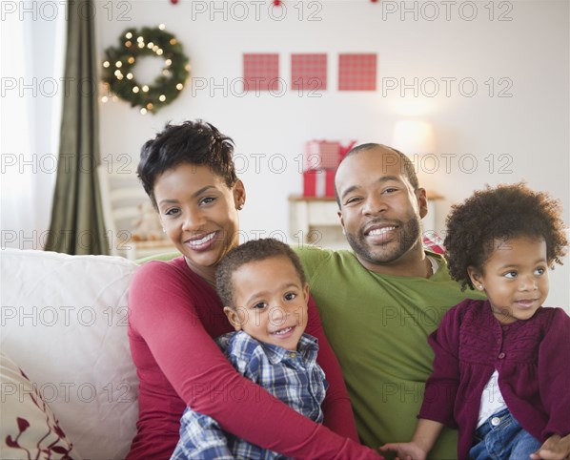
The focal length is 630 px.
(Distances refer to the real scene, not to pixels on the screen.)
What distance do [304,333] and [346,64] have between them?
407cm

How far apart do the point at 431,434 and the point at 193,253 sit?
0.68 m

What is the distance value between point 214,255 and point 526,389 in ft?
2.40

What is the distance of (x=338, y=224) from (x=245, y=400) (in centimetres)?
387

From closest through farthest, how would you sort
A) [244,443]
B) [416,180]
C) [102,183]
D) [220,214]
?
1. [244,443]
2. [220,214]
3. [416,180]
4. [102,183]

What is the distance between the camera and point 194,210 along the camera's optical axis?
1.42 metres

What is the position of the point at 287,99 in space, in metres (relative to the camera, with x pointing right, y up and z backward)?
(0.02, 1.08, -5.19)

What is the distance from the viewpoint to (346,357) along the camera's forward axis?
155 cm

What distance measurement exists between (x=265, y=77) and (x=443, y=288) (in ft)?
12.6

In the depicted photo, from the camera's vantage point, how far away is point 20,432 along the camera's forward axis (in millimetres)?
1164

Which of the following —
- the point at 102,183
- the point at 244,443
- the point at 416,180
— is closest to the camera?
the point at 244,443

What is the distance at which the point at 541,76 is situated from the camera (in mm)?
5226

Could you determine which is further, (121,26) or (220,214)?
(121,26)

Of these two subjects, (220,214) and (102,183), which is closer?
(220,214)

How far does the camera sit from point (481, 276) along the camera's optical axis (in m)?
1.42

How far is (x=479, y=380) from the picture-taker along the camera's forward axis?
139 cm

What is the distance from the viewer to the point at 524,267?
134cm

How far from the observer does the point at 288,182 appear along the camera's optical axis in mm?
5261

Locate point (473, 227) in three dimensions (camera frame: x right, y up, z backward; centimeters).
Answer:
(43, 1, -144)

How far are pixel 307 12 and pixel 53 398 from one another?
435 centimetres

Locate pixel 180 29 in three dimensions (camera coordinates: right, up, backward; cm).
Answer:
(-85, 164, -511)

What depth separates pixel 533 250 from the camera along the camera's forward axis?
4.42ft

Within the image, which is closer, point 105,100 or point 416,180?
point 416,180
